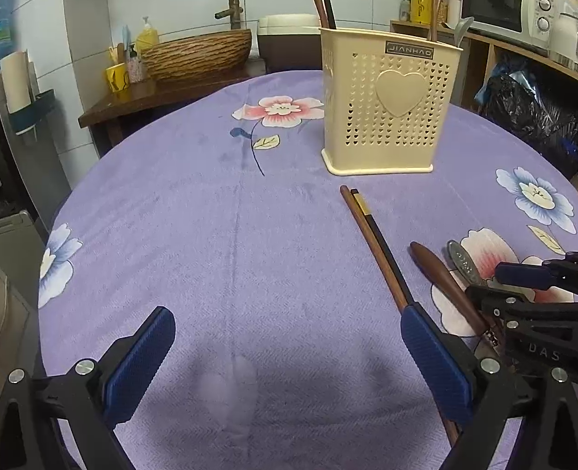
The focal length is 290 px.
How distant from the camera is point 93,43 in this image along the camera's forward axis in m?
0.68

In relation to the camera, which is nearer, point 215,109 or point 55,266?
point 55,266

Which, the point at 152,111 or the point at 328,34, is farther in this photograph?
the point at 152,111

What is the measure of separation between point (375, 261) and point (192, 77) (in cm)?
79.9

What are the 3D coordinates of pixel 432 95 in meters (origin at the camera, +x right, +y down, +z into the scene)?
(0.148, -0.141, 0.241)

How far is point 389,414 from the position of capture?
0.13 meters

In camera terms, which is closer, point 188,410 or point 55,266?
point 188,410

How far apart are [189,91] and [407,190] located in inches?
27.13

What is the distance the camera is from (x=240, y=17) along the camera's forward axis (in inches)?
36.63

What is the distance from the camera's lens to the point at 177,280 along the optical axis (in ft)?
0.67

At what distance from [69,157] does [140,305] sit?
0.95 metres

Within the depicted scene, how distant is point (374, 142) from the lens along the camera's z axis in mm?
281

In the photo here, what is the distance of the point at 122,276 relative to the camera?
8.02 inches

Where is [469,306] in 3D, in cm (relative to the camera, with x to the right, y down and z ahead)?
(12.8, 5.2, 17.0)

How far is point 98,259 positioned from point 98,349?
3.62 inches

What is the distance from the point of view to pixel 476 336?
0.16m

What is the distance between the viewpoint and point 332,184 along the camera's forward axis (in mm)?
289

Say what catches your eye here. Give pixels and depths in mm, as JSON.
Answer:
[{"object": "holder", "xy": [387, 100], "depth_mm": 244}]
